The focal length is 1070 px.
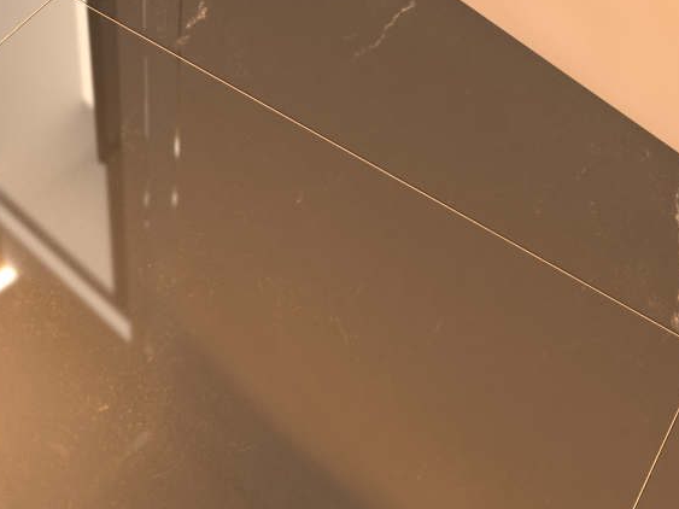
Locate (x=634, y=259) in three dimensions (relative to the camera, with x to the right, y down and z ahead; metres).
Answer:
(0.51, 0.01, 1.87)

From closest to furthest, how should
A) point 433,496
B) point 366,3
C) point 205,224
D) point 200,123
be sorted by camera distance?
1. point 433,496
2. point 205,224
3. point 200,123
4. point 366,3

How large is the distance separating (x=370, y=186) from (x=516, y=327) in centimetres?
35

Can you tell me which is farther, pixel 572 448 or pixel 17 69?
pixel 17 69

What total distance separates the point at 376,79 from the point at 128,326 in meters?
0.69

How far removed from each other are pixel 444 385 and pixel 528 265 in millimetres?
284

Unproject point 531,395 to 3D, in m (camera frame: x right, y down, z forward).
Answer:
(0.30, 0.22, 1.70)

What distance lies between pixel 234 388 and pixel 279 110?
0.56m

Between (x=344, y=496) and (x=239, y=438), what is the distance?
18 cm

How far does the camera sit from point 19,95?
6.13 ft

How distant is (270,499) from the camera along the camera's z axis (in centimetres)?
154

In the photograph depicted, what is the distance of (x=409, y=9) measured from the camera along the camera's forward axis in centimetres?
212

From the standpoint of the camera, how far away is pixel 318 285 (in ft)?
5.74

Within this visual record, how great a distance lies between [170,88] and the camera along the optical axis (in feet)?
6.32

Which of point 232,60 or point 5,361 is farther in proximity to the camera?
point 232,60

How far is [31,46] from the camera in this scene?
1.93 meters

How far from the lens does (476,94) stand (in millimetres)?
2026

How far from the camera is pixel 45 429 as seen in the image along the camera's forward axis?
5.07 ft

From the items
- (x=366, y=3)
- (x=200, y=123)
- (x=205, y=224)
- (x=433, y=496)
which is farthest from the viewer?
(x=366, y=3)

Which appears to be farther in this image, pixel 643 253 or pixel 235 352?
pixel 643 253

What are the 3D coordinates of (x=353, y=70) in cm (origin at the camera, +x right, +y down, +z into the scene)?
(3, -35, 202)

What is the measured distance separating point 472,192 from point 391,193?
5.8 inches

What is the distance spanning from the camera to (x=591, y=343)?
1.77 m
